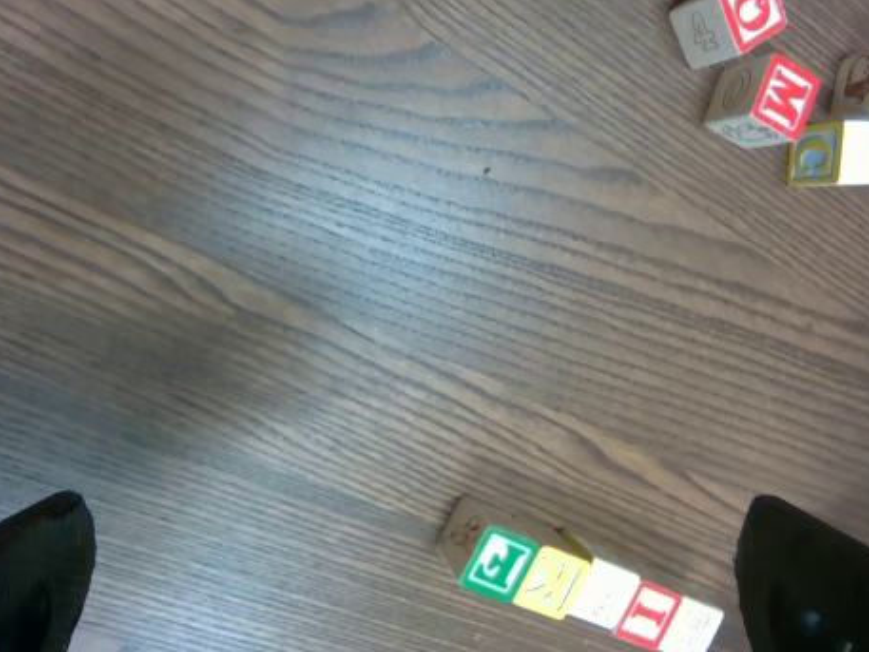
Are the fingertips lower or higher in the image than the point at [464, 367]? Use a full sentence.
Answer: In the image, the fingertips appear lower than the point at [464, 367].
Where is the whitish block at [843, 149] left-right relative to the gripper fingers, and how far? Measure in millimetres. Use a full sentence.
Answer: Compared with the fingertips, the whitish block at [843, 149] sits off to the side by 207mm right.
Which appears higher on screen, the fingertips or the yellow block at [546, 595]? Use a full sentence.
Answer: The fingertips are higher in the image.
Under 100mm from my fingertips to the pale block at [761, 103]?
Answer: nope
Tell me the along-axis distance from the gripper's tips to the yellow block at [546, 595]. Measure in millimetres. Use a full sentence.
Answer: Depth-wise, along the approach, the yellow block at [546, 595] lies in front of the fingers by 122mm.
